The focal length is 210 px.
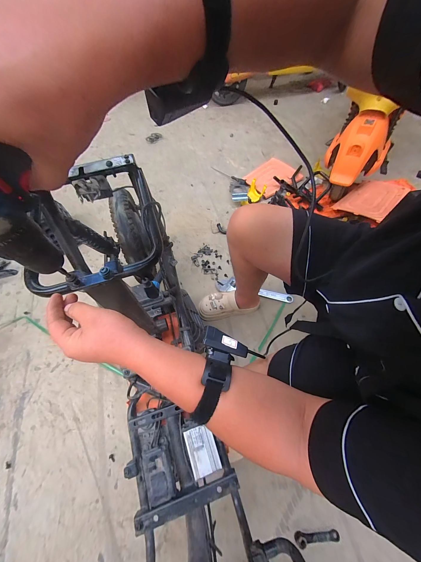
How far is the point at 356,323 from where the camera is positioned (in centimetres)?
29.7

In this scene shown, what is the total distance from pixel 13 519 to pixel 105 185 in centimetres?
102.9

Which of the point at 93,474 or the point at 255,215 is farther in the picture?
the point at 93,474

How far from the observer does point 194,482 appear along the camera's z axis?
1.575 feet

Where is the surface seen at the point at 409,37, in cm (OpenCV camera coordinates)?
(17.0, -20.9, 17.8)

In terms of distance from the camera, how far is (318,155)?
156.0 centimetres

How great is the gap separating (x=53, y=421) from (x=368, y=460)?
96.8 centimetres

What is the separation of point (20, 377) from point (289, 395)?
1051 millimetres

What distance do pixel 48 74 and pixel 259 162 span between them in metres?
1.526

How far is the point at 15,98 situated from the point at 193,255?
96.5 centimetres

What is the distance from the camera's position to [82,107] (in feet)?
0.462

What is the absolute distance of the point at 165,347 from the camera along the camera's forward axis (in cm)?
28.1

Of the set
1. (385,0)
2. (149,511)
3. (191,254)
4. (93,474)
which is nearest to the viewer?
(385,0)

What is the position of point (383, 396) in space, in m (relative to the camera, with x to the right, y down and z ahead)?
(0.181, 0.121, 0.223)

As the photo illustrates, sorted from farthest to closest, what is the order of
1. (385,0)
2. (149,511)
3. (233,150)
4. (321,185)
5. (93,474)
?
(233,150) → (321,185) → (93,474) → (149,511) → (385,0)

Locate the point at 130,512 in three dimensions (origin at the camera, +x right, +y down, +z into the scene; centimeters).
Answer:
(-24.2, 69.9, 63.8)

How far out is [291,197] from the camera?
122.3 cm

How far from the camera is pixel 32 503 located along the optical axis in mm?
651

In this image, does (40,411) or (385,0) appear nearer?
(385,0)

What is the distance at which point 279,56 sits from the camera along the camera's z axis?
18.8 cm

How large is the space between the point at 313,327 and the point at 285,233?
0.747ft

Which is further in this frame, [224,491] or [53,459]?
[53,459]

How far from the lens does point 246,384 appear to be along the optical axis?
0.271 metres
